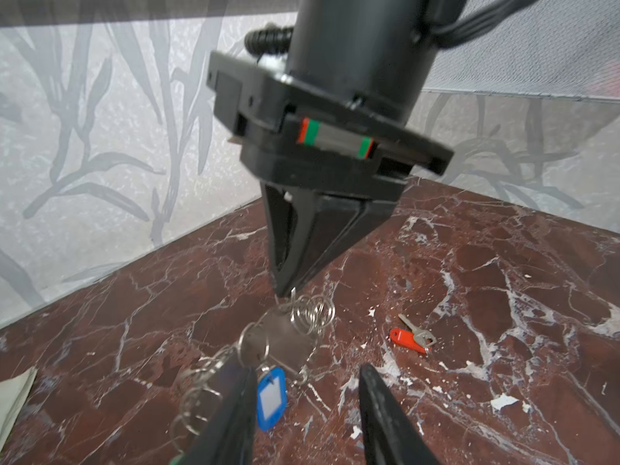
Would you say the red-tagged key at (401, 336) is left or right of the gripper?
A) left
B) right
B) right
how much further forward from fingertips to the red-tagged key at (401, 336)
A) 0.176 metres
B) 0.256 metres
A) 0.176 metres
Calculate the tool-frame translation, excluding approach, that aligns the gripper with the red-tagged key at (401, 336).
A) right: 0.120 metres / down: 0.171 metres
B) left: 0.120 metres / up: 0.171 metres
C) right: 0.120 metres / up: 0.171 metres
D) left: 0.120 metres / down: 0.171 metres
A) right: 0.120 metres / down: 0.171 metres
